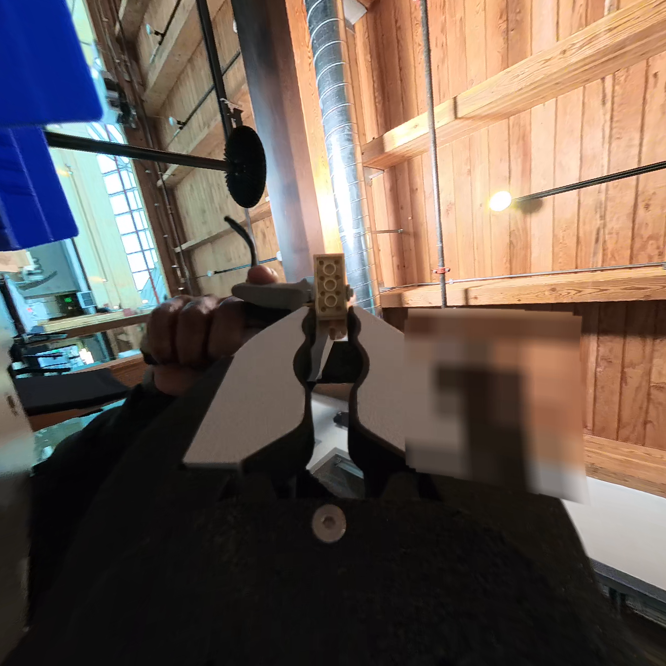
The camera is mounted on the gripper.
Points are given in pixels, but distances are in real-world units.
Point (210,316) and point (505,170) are 254.3 cm apart.
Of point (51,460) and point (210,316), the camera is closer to point (210,316).
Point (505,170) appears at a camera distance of 202.3 cm.
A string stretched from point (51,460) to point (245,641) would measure 35.0 cm.
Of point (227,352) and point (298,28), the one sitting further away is point (298,28).
